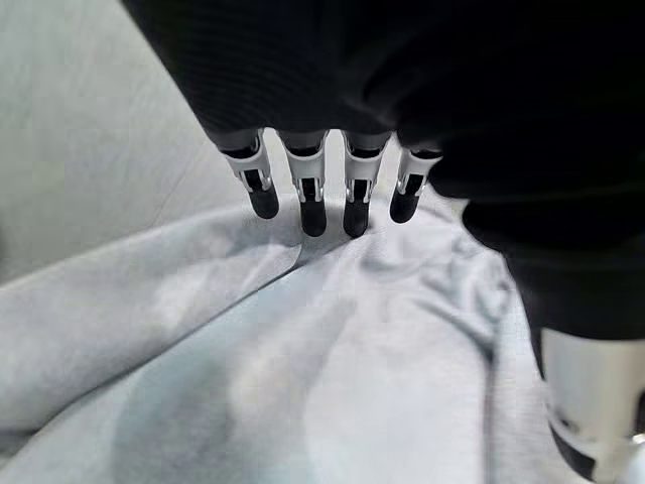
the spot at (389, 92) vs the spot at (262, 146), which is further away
the spot at (262, 146)
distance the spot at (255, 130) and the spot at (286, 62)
47 mm
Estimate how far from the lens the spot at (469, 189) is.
60 mm
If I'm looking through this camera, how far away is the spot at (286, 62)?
60 mm
